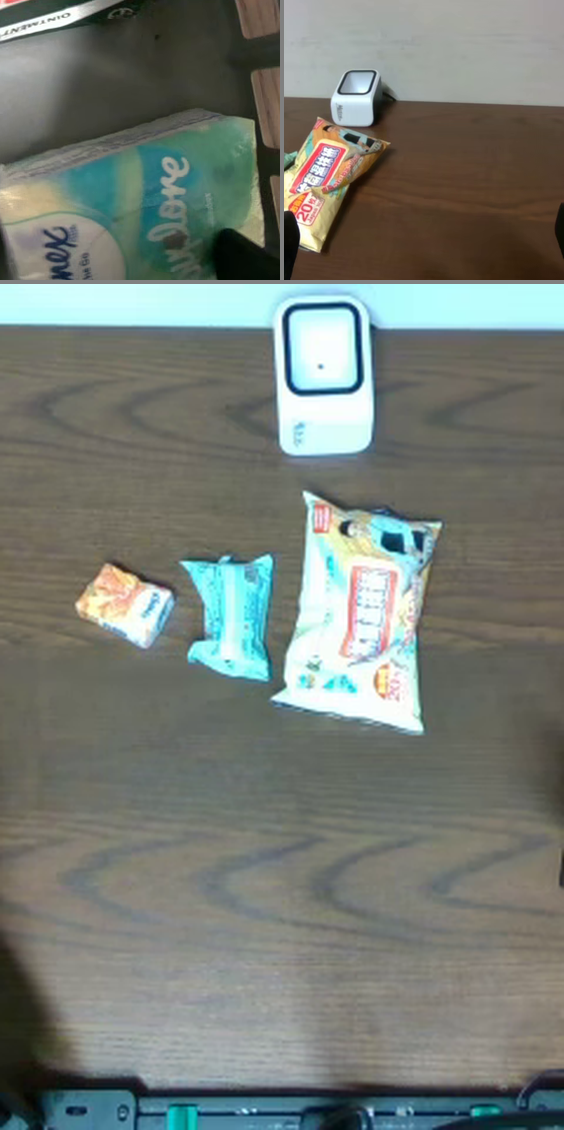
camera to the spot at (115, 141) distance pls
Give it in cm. 9.5 cm
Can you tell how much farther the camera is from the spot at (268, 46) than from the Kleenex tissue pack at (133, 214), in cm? 2.5 cm
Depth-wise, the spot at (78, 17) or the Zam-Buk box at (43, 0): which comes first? the Zam-Buk box at (43, 0)
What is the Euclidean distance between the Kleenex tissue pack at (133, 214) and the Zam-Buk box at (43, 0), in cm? 5.5 cm
